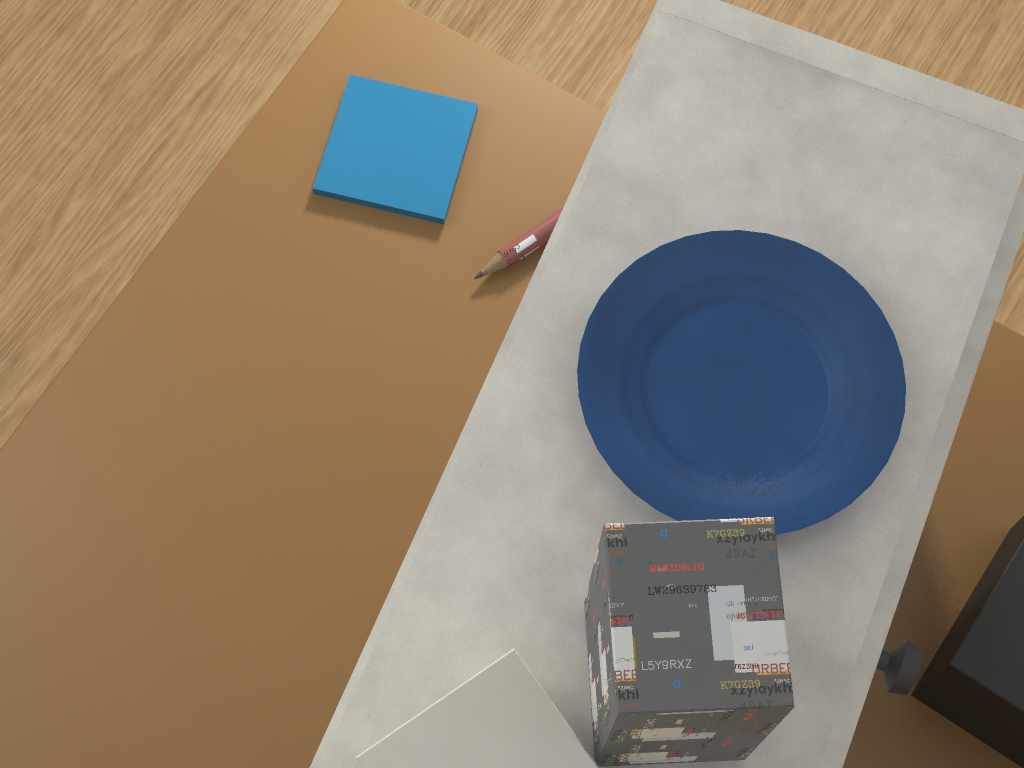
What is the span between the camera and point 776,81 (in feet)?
2.823

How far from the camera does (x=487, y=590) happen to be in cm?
76.1

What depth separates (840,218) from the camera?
83.3 centimetres

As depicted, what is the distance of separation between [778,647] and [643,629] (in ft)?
0.165

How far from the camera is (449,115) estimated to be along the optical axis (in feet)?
4.058

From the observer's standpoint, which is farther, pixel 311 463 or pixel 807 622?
pixel 311 463

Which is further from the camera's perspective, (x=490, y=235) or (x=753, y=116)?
(x=490, y=235)

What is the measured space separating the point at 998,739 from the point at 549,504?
0.441 meters

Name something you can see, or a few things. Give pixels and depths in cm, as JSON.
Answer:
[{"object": "box", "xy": [686, 641], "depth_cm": 63.0}]

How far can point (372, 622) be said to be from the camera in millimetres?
1109

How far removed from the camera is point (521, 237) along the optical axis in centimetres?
119.7

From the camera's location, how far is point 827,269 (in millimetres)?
805

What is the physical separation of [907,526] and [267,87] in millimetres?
1425

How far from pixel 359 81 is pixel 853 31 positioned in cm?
104.5

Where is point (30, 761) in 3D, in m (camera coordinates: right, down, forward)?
(-0.302, 0.237, 1.071)

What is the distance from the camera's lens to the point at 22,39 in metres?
2.086

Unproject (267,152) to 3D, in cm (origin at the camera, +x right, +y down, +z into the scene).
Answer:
(-17.7, -16.7, 123.2)
